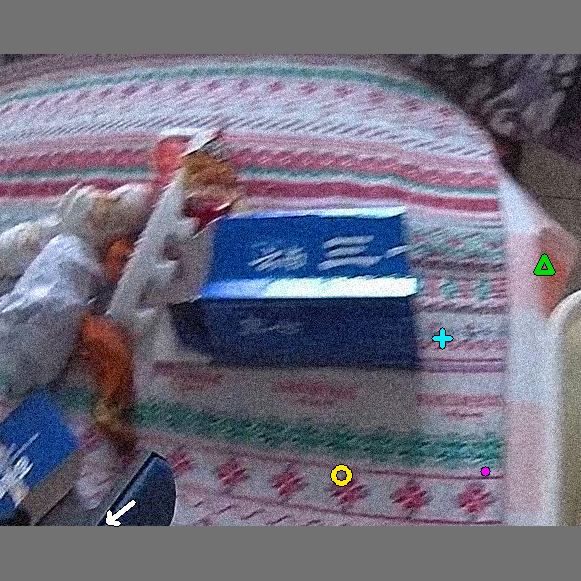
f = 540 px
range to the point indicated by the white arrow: 9 cm
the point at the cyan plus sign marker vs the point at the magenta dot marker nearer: the point at the magenta dot marker
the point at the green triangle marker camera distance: 29 cm
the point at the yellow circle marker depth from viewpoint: 24 cm
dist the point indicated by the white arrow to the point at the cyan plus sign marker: 21 cm
